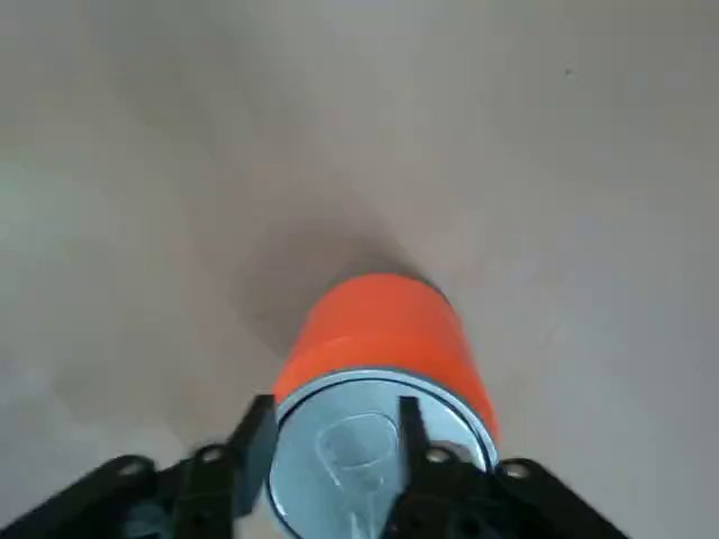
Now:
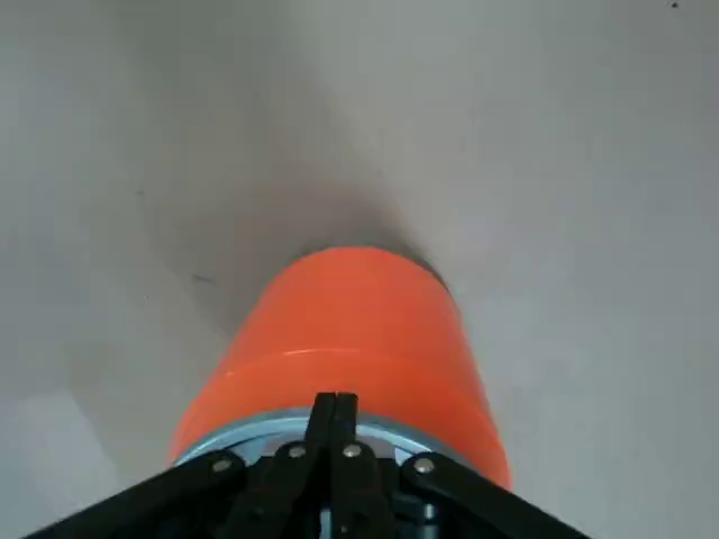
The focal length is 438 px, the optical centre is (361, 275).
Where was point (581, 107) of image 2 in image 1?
[522, 150]
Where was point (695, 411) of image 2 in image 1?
[665, 375]
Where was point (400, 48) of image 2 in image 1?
[383, 127]
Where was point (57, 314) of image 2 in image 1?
[147, 353]
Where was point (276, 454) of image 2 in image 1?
on the gripper
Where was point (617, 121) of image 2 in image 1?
[551, 156]
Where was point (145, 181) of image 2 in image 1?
[208, 243]
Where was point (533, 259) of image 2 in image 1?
[507, 267]
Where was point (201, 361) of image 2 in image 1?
[259, 378]
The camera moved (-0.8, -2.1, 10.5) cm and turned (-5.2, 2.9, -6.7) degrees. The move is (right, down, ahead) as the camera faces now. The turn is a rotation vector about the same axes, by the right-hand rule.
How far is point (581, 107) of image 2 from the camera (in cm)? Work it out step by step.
Match in image 1: (522, 150)
Lens distortion: small
Without the rotation = (522, 150) rotated by (5.2, -2.9, 6.7) degrees = (517, 127)
Shift in x = 517 − 581 = -64 px
Pixels from centre = 517 − 361 = 156 px
Depth = (focal length × move right − pixels from centre × move ahead) / shift = (438 × (-0.8) − 156 × 10.5) / (-64) = (-350.4 − 1638) / (-64) = -1988.4 / (-64) = 31.1 cm
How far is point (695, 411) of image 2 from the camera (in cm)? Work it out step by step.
Match in image 1: (665, 375)
Lens distortion: small
Without the rotation = (665, 375) rotated by (5.2, -2.9, 6.7) degrees = (617, 363)
Shift in x = 617 − 695 = -78 px
Pixels from centre = 617 − 361 = 256 px
Depth = (focal length × move right − pixels from centre × move ahead) / shift = (438 × (-0.8) − 256 × 10.5) / (-78) = (-350.4 − 2688) / (-78) = -3038.4 / (-78) = 39.0 cm
